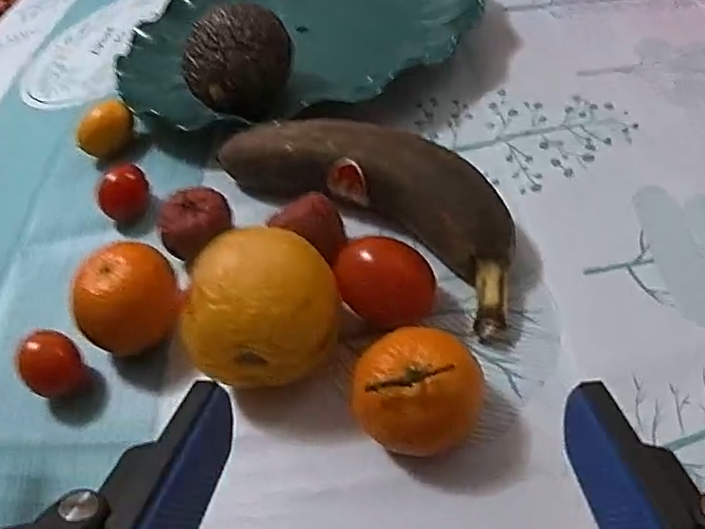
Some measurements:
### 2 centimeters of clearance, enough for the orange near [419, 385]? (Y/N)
N.

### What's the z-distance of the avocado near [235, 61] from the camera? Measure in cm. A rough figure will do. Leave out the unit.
26

